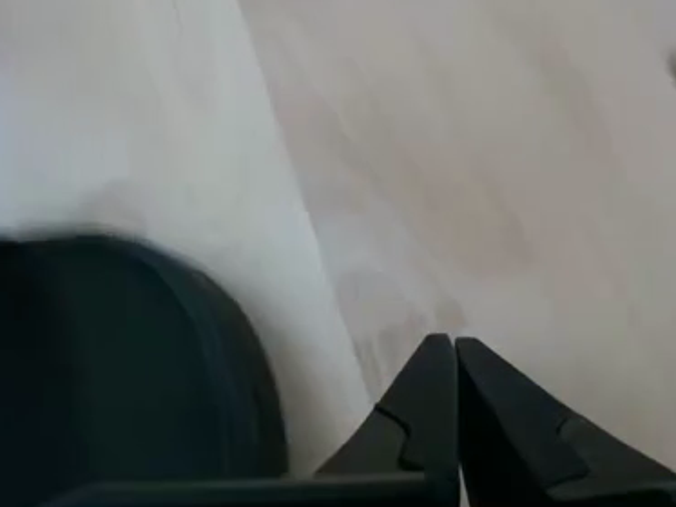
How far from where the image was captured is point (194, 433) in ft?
0.461

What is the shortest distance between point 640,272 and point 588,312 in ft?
0.047

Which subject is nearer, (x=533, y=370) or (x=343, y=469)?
(x=343, y=469)

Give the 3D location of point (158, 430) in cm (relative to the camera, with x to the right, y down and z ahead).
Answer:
(-4.2, 4.2, 14.5)

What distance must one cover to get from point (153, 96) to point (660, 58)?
149mm

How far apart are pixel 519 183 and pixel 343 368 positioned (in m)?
0.062

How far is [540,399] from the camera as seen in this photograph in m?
0.077

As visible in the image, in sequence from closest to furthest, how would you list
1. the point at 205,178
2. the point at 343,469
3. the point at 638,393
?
1. the point at 343,469
2. the point at 638,393
3. the point at 205,178

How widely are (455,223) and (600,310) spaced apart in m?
0.039

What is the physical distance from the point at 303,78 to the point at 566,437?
0.134m

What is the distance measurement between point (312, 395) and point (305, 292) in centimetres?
2.6

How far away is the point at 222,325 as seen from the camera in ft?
0.486

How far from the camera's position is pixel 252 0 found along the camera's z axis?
19.1 cm

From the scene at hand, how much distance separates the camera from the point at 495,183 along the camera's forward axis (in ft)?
0.462

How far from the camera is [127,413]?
149mm

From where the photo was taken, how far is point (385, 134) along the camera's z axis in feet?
0.515

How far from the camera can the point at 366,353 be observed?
14.0 centimetres

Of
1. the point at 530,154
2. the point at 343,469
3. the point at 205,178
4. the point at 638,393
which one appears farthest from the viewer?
the point at 205,178

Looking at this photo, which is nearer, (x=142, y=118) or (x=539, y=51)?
(x=539, y=51)

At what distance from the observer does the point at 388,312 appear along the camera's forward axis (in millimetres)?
141

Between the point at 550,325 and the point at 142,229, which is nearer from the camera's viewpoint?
the point at 550,325

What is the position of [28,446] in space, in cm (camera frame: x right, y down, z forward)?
(-7.5, 4.7, 15.1)

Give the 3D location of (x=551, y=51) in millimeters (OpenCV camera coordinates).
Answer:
(55, -52, 146)
